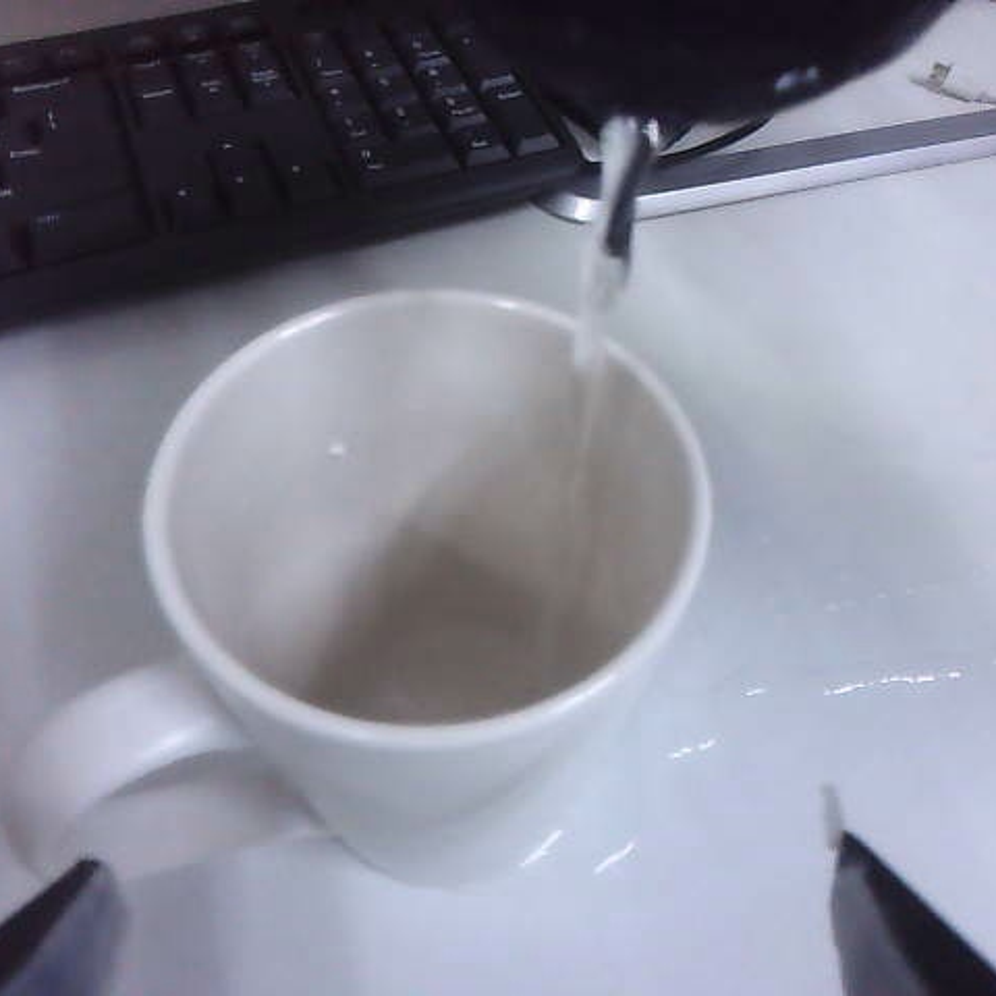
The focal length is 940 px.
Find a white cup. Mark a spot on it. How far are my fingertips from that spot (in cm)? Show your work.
Where the fingertips would meet: pixel (467, 878), depth: about 9.5 cm
White cup: pixel (355, 499), depth: about 19.5 cm
Forward = object depth - fingertip depth = 19.5 - 9.5 = 10.0 cm
Right of the fingertips: about -3.3 cm
Down from the fingertips: about -3.8 cm
Distance = sqrt(forward^2 + right^2 + down^2) = sqrt(10.0^2 + (-3.3)^2 + (-3.8)^2) = 11.2 cm
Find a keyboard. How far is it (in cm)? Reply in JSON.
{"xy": [81, 167], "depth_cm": 32.0}
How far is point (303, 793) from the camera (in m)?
0.16
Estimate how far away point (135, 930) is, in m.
0.22
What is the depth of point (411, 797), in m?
0.14
